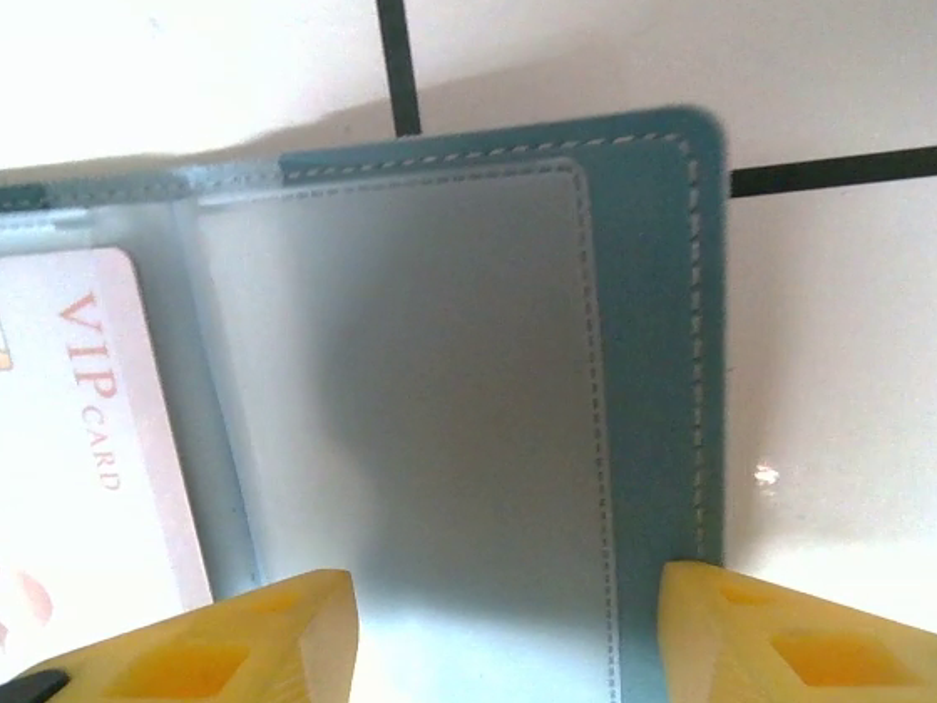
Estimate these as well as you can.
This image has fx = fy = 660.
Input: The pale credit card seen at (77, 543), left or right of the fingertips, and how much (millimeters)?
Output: From here, 72 mm left.
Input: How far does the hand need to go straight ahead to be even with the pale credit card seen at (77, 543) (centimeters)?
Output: About 1.7 cm.
